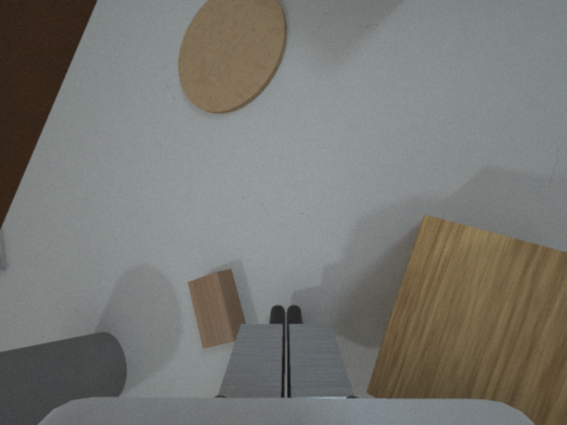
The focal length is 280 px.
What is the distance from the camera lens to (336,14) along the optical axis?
160 mm

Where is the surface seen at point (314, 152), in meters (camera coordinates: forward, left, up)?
(0.160, -0.018, 0.034)

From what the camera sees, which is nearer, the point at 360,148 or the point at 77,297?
the point at 360,148

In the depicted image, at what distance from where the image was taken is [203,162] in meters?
0.195

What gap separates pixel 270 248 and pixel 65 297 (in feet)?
0.712

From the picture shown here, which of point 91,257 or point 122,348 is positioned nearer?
point 122,348

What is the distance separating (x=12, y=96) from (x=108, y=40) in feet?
1.044

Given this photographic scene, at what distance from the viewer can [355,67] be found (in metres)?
0.153

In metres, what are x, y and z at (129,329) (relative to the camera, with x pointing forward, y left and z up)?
(0.215, 0.119, -0.091)

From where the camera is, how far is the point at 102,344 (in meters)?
0.209

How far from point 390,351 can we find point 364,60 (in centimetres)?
14.1

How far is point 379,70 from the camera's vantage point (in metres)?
0.147

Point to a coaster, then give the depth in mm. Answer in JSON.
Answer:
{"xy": [231, 52], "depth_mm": 185}

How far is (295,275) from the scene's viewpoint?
0.525ft

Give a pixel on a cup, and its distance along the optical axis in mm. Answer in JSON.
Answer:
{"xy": [58, 375], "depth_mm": 174}

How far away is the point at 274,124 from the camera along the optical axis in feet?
0.566

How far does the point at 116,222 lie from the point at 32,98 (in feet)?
1.301

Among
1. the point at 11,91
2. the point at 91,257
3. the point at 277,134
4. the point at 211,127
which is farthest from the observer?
the point at 11,91

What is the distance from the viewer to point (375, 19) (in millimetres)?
150

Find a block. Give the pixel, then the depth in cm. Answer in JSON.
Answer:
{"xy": [216, 307], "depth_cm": 16.3}
